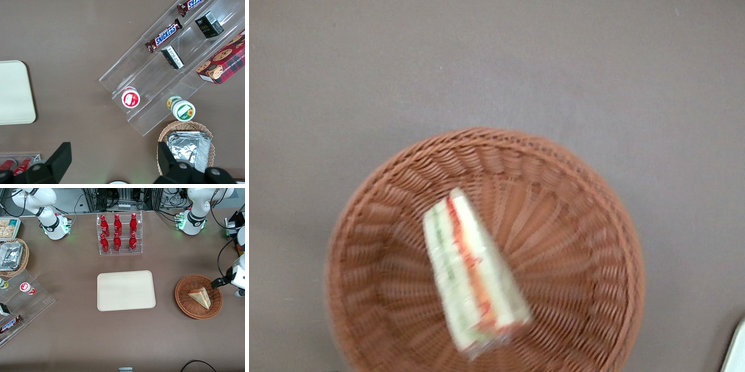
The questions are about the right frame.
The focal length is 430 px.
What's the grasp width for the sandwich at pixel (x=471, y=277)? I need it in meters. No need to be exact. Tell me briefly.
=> The sandwich at pixel (x=471, y=277) is roughly 0.06 m across.
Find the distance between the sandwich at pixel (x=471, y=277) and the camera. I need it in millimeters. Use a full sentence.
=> The range from the camera to the sandwich at pixel (x=471, y=277) is 340 mm.
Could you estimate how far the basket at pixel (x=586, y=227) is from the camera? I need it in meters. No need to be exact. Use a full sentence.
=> Measured from the camera, the basket at pixel (x=586, y=227) is 0.42 m away.
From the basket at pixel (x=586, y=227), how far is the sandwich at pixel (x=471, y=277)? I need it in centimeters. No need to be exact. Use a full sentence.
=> A string stretched from the basket at pixel (x=586, y=227) to the sandwich at pixel (x=471, y=277) would measure 14 cm.
